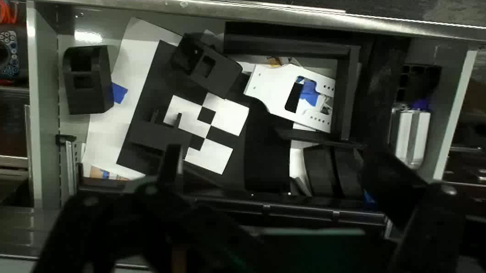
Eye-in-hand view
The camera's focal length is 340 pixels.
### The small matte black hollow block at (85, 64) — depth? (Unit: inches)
The depth is 16.2 in.

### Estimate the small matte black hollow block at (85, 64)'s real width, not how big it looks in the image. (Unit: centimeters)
My estimate is 5.4 cm.

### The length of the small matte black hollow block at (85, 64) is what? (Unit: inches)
Roughly 3.3 in at its longest.

